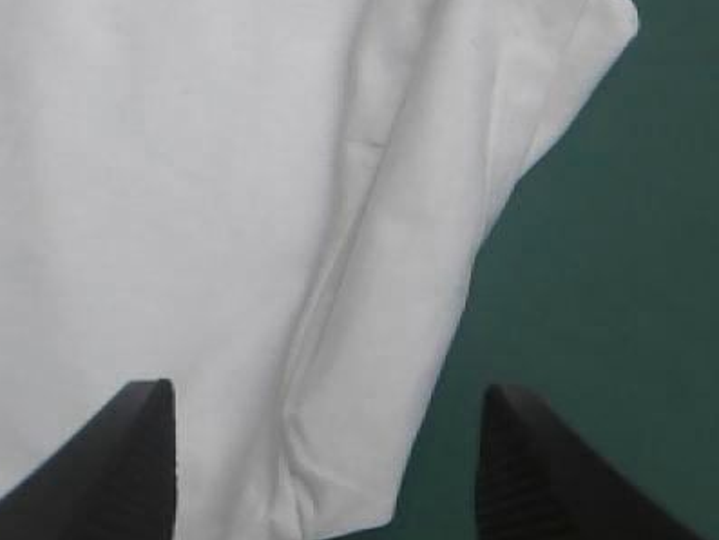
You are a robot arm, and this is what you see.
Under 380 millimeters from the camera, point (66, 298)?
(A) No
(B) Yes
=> (B) Yes
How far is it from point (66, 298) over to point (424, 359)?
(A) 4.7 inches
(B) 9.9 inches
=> (A) 4.7 inches
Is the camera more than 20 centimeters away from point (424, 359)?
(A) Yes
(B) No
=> (A) Yes
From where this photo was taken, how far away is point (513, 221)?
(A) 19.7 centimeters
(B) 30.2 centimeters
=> (B) 30.2 centimeters
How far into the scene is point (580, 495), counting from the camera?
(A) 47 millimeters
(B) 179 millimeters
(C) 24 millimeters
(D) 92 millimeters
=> (D) 92 millimeters
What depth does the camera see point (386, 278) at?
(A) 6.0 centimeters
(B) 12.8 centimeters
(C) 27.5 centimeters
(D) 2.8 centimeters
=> (C) 27.5 centimeters
